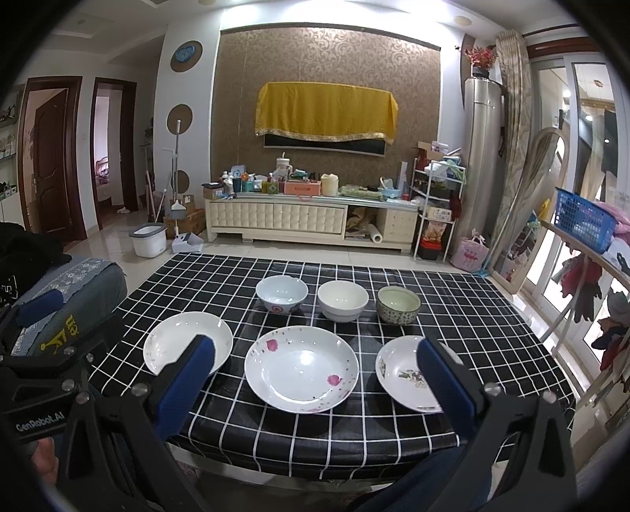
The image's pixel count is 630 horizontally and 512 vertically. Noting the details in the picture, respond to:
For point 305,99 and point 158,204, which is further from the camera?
point 158,204

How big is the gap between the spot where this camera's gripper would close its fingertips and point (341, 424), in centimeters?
26.5

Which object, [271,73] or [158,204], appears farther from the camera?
[158,204]

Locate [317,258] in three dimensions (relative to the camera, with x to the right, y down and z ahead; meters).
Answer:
(0.016, -0.066, 1.763)

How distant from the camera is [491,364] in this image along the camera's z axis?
392 millimetres

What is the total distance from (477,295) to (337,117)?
174.2cm

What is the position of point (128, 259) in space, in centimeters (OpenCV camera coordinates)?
(-154.9, -6.5, 155.3)

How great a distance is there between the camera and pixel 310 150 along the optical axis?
1896mm

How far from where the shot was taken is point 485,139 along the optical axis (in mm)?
1403

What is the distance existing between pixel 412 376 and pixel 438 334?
0.160 m

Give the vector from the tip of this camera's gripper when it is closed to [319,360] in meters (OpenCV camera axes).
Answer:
(0.006, 0.130, 0.282)

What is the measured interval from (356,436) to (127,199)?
13.473ft

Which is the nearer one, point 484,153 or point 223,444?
point 223,444

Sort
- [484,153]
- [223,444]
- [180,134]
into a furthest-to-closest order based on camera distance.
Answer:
[180,134]
[484,153]
[223,444]

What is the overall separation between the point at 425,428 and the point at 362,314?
12.00 inches

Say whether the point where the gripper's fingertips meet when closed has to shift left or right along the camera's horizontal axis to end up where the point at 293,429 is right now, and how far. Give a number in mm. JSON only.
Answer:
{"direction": "left", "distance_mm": 33}

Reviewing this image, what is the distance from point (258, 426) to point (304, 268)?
49.3 centimetres

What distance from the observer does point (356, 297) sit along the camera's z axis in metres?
0.544

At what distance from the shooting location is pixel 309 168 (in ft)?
6.455

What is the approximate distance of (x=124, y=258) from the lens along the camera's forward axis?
1569mm

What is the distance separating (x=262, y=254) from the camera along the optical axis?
5.827ft

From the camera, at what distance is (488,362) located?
396mm

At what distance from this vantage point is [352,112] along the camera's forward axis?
5.528 feet

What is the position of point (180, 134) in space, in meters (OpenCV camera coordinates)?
(-1.304, -1.279, 1.797)

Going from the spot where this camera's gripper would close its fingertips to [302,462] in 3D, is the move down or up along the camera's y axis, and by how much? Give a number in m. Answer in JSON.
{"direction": "down", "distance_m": 0.229}

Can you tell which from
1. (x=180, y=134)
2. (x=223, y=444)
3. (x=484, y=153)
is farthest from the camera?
(x=180, y=134)

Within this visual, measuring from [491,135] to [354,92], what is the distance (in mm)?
1215
